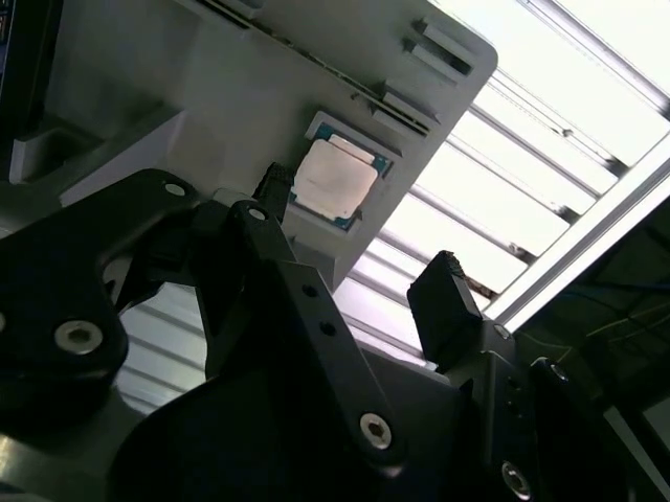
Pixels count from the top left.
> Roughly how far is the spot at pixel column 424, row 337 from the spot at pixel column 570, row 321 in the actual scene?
55.5in
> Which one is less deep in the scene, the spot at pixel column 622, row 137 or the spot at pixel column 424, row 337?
The spot at pixel column 424, row 337
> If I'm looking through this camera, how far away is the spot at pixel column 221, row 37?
8.8in
